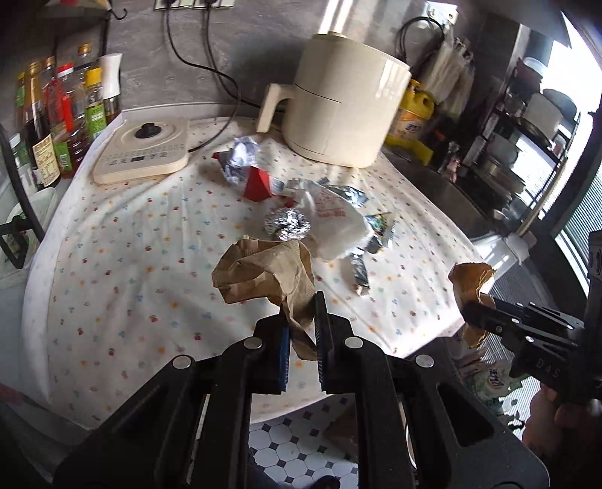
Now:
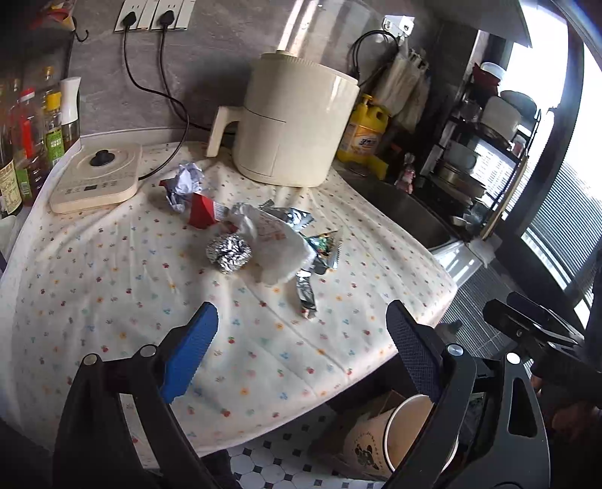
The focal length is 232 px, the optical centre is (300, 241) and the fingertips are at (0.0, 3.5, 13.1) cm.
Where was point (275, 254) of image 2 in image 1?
[332, 231]
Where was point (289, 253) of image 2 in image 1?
[348, 230]
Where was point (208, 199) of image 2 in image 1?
[264, 173]
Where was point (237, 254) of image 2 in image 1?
[297, 228]
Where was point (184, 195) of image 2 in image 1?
[239, 168]
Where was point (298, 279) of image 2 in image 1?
[353, 257]
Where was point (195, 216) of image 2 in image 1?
[251, 189]
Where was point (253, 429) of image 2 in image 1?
[297, 403]
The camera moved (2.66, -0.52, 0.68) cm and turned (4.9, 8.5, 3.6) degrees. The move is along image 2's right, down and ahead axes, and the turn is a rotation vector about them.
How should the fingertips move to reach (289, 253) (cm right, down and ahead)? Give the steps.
Same point in image 1: (348, 230)
Lens distortion: small
With the camera's turn undone = (348, 230) rotated by (-4.9, -8.5, -3.6) degrees = (313, 248)
Shift in x = 313 - 289 = 24 px
Pixels from centre = 313 - 300 = 13 px
Depth = (focal length * move right - pixels from centre * move ahead) / shift = (232 * 2.66 - 13 * 0.68) / 24 = (617.12 - 8.84) / 24 = 608.28 / 24 = 25.3 cm
Right of the camera = (x - centre x) * depth / focal length = (289 - 300) * 25.3 / 232 = -1.2 cm
Down from the camera = (y - centre y) * depth / focal length = (253 - 241) * 25.3 / 232 = 1.3 cm
Offset = (right, down, depth) - fingertips = (-1.2, 1.3, 25.3) - (0.0, 3.5, 13.1) = (-1.2, -2.2, 12.2) cm
Between the fingers? no
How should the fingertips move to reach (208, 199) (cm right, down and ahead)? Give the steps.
Same point in image 1: (264, 173)
Lens distortion: too large to triangulate
Depth by eye: about 29.1 cm
Right of the camera: about -12.4 cm
Down from the camera: about -5.5 cm
Offset = (right, down, depth) - fingertips = (-12.4, -5.5, 29.1) - (0.0, 3.5, 13.1) = (-12.4, -9.0, 16.0) cm
Between the fingers? no
